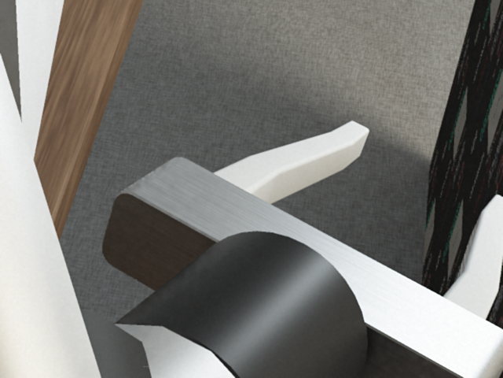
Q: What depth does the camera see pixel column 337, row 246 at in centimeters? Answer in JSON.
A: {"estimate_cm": 44}
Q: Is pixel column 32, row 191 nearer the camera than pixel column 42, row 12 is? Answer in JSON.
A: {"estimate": true}
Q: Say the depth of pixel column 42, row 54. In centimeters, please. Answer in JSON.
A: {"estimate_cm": 71}
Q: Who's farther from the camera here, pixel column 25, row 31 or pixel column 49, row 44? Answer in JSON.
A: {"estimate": "pixel column 49, row 44"}
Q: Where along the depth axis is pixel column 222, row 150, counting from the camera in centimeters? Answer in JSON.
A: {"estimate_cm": 169}
